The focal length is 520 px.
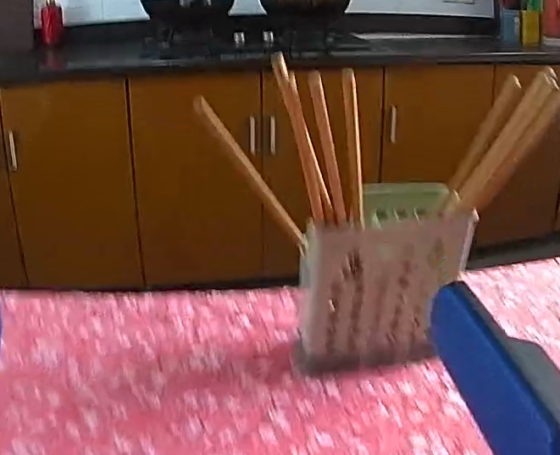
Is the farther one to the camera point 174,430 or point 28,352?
point 28,352

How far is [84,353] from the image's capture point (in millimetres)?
433

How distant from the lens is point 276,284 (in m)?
1.70

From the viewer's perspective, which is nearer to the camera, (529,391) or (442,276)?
(529,391)

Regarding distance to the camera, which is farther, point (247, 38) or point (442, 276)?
point (247, 38)

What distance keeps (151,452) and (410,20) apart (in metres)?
2.02

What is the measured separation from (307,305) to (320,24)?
1.42 meters

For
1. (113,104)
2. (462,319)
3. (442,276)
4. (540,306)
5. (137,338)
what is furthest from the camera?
(113,104)

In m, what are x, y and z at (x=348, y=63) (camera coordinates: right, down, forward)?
(0.205, -0.468, 1.445)

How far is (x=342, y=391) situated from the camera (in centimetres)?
41.1

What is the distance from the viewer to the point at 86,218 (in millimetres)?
1472

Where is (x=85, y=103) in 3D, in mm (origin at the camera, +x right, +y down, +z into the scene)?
(-532, -333, 1333)

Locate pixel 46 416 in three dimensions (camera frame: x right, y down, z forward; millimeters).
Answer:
(-174, 153, 357)

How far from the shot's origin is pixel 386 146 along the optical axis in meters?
1.58

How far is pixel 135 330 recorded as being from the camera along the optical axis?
18.58 inches

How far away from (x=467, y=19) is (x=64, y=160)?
5.650 feet

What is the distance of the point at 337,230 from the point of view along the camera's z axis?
364 mm

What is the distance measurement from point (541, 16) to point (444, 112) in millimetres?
767

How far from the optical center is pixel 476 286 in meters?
0.56

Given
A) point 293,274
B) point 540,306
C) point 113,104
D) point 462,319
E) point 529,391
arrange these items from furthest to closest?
point 293,274 > point 113,104 > point 540,306 > point 462,319 > point 529,391

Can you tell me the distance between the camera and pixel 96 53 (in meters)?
1.50

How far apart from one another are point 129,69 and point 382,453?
48.76 inches

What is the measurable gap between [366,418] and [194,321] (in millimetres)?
196
